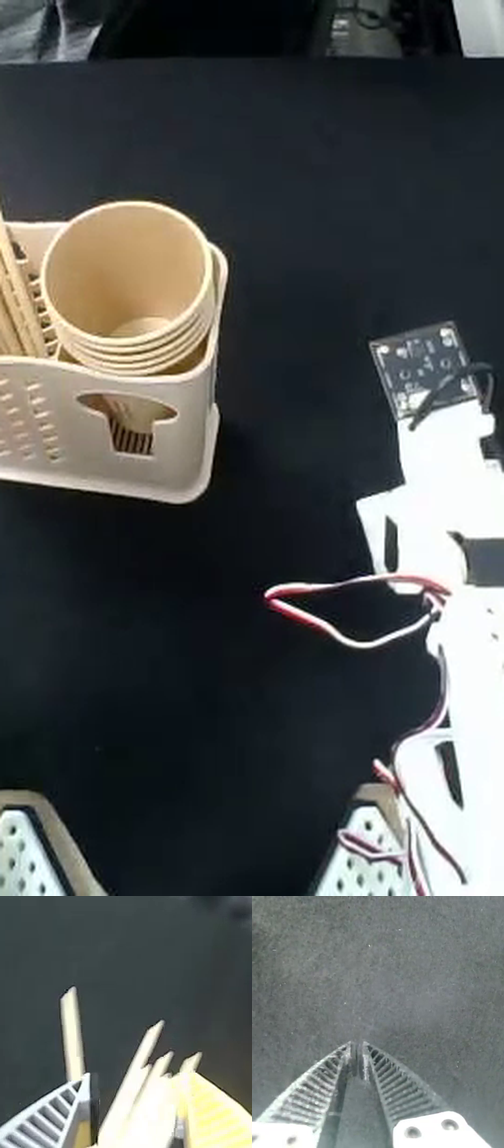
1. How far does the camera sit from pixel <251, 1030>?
roughly 35.7 centimeters
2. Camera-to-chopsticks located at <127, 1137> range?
roughly 30.9 centimeters
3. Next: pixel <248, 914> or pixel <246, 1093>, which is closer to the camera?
pixel <246, 1093>
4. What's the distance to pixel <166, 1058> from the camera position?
roughly 33.8 centimeters
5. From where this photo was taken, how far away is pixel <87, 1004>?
roughly 35.0 centimeters
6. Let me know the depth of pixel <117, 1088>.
roughly 32.3 centimeters
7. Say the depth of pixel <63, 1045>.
roughly 33.3 centimeters
